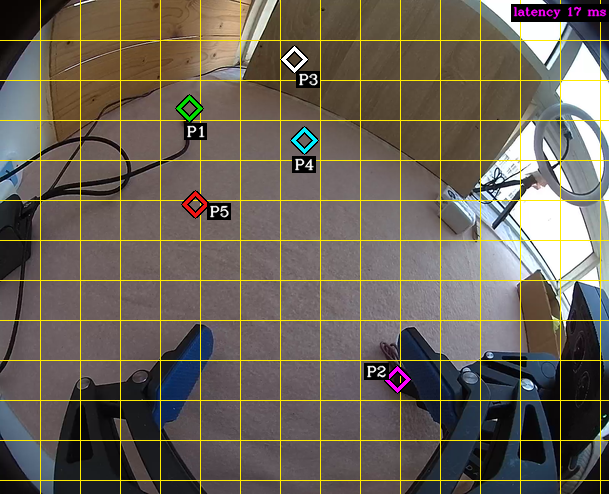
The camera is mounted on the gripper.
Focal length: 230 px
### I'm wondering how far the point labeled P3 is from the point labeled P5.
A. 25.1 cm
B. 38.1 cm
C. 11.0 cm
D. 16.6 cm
B.

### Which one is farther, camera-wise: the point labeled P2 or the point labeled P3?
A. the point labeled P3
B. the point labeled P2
A.

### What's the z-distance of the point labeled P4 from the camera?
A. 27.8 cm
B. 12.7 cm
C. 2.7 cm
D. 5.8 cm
A.

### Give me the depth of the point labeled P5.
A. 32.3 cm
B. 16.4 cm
B.

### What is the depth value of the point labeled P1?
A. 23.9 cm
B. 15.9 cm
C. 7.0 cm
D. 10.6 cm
A.

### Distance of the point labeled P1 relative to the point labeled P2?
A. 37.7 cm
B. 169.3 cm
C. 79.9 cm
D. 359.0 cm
A.

